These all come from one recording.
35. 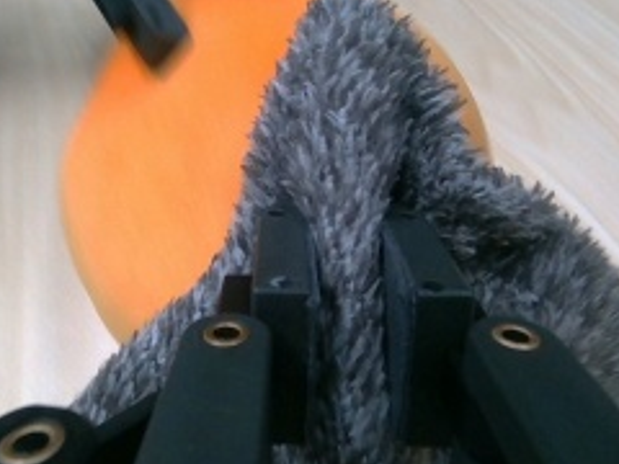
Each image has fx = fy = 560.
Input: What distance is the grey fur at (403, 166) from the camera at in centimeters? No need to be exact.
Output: 9 cm
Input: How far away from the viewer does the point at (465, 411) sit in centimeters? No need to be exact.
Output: 7 cm
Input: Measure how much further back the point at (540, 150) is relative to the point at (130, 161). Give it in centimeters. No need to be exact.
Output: 10 cm
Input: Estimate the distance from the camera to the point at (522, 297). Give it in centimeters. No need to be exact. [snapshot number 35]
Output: 9 cm
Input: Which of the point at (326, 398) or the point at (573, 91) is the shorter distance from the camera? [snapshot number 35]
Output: the point at (326, 398)
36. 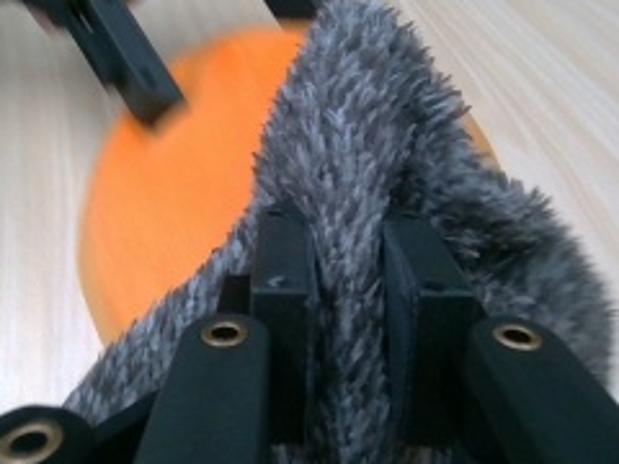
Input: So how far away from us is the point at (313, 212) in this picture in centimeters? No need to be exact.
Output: 9 cm
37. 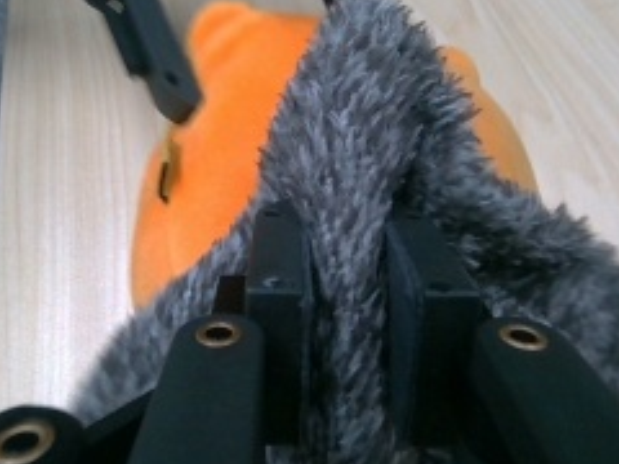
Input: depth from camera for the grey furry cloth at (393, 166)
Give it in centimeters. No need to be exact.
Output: 9 cm
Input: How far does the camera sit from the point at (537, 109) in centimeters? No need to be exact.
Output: 27 cm
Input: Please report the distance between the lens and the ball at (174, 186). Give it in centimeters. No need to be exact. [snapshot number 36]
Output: 12 cm
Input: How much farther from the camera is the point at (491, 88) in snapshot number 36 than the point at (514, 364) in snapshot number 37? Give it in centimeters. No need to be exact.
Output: 22 cm
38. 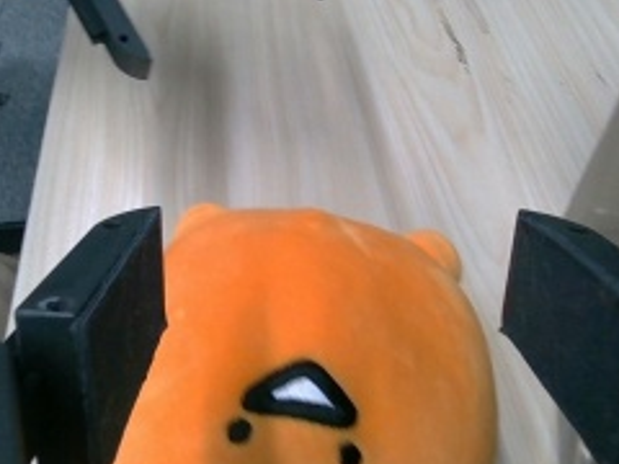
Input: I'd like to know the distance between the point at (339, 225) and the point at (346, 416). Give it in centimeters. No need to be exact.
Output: 7 cm
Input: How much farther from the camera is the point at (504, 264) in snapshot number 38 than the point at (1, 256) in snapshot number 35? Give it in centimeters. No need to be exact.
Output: 6 cm
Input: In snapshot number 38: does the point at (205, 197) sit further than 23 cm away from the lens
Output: yes
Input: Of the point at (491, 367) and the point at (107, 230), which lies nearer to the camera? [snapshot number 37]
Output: the point at (491, 367)
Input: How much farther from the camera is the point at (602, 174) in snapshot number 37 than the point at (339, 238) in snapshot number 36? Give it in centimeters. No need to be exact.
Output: 16 cm
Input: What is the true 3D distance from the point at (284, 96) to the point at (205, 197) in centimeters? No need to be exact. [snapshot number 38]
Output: 9 cm
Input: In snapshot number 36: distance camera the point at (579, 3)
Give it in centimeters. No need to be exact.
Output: 33 cm
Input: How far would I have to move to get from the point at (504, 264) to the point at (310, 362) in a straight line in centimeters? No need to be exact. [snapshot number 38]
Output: 17 cm
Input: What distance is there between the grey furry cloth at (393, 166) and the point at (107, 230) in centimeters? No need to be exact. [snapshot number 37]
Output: 18 cm
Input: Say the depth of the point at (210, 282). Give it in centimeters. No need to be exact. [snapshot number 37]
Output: 9 cm
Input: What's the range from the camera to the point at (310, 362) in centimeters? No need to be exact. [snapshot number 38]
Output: 14 cm
